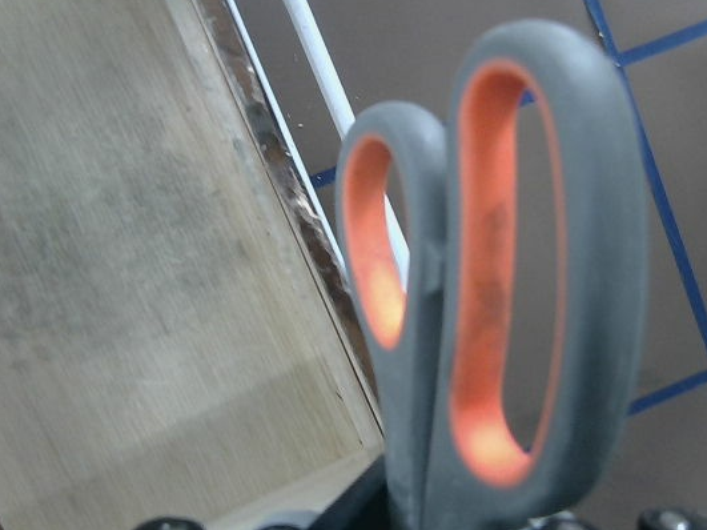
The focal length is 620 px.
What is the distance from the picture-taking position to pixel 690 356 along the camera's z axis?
46.3 cm

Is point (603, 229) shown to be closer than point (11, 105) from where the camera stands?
Yes

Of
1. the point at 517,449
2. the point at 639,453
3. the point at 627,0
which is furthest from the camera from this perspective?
the point at 639,453

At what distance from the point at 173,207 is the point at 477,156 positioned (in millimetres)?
238

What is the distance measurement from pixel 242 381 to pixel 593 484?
9.91 inches

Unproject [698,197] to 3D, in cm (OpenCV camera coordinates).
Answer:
(25.3, -4.9, 45.1)

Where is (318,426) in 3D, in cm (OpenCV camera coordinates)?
(-1.8, 8.3, 31.8)

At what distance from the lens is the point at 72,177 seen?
0.293 m

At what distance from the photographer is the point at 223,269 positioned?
307mm

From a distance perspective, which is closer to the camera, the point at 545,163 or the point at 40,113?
the point at 40,113

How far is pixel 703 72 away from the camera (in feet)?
1.450

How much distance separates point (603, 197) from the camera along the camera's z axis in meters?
0.065

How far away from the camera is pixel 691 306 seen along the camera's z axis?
18.08 inches

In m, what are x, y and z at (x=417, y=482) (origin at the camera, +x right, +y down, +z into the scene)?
(0.012, 0.040, 0.115)

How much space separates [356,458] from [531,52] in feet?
0.898

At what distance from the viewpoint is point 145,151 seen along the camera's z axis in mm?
297

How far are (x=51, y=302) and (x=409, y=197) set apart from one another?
0.816 ft

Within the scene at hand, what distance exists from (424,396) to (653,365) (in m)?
0.415

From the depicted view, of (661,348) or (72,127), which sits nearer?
(72,127)

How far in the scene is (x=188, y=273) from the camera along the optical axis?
0.304 meters

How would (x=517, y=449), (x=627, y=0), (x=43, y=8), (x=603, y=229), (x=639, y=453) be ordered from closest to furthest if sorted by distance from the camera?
(x=603, y=229), (x=517, y=449), (x=43, y=8), (x=627, y=0), (x=639, y=453)

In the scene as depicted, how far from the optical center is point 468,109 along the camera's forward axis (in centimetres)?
8.6

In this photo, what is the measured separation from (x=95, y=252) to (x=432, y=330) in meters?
0.238
